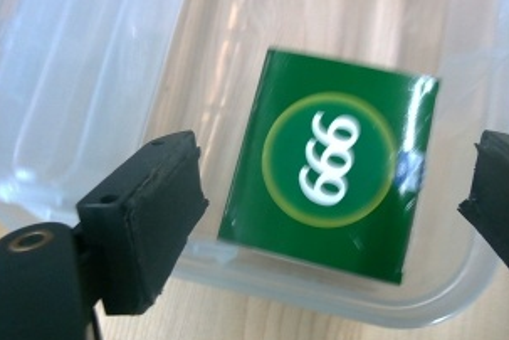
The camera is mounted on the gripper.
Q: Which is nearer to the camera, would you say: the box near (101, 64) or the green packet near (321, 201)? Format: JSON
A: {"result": "green packet"}
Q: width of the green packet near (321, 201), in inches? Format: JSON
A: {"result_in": 2.9}
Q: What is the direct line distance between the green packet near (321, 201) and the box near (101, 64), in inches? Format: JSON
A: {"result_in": 7.9}
